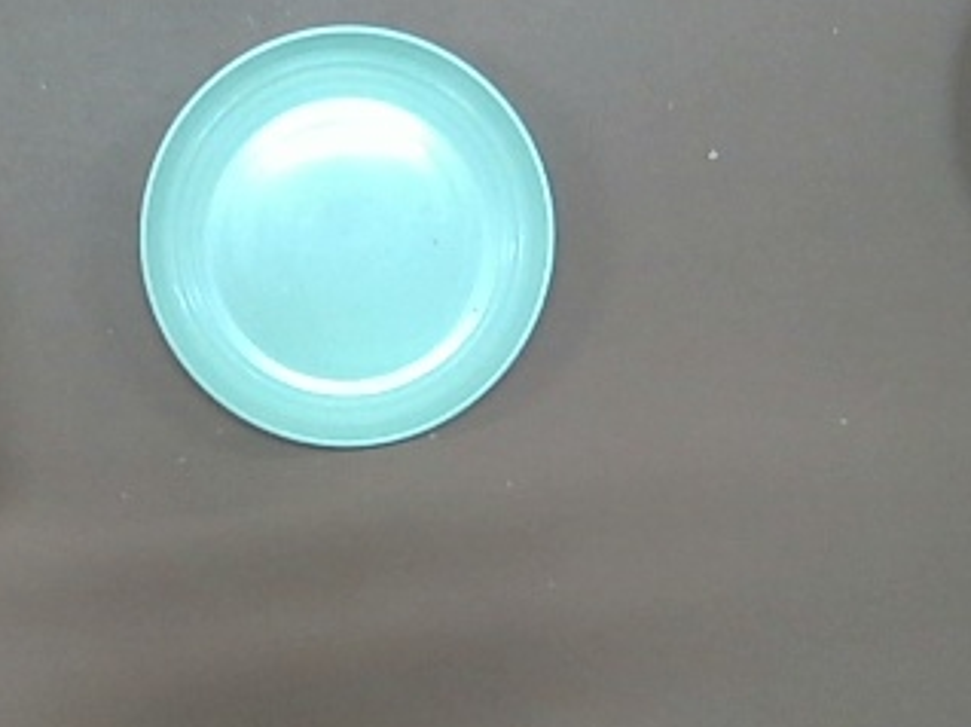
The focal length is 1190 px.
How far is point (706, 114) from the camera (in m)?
0.584
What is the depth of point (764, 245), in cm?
59.8
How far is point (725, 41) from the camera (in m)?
0.578
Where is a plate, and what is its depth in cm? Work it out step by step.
Location: (349, 212)
Edges: (348, 25), (348, 444)
Span in pixels = 444 − 25 = 419 px
Physical span ≈ 19.9 cm
Depth = focal length × physical span / span in pixels = 1190 × 19.9 / 419 = 56.5 cm
